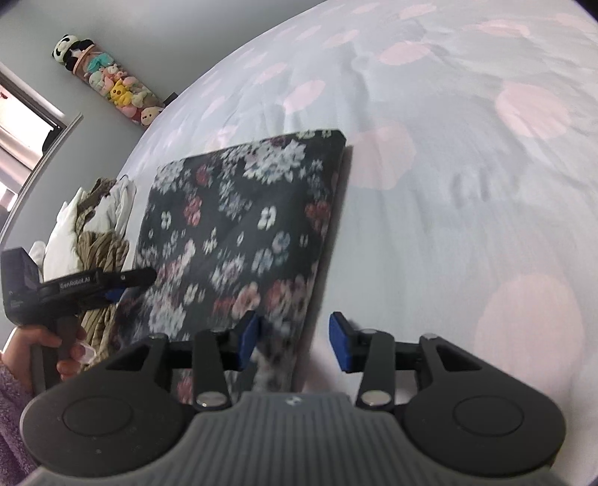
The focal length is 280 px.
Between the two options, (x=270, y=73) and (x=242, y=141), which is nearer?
(x=242, y=141)

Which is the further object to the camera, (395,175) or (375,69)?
(375,69)

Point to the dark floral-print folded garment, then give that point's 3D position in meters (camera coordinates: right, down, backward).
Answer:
(243,224), at (-0.040, -0.020, -0.206)

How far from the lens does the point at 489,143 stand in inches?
5.90

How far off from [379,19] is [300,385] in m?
0.537

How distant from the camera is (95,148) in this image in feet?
4.924

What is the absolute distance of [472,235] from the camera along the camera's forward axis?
0.142 meters

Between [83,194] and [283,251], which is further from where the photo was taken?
[83,194]

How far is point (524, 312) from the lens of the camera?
0.106 meters

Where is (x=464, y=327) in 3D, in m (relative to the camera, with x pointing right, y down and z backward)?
(0.090, 0.041, -0.126)

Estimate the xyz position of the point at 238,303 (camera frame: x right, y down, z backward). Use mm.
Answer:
(-39, 35, -182)

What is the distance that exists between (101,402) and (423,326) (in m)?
0.150

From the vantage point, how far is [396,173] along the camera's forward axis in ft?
0.639

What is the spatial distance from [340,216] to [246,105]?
12.26 inches

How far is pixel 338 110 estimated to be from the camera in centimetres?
26.4

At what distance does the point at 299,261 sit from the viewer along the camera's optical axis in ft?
0.584

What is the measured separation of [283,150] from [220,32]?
1.758 m

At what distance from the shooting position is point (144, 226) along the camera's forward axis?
28.2 centimetres
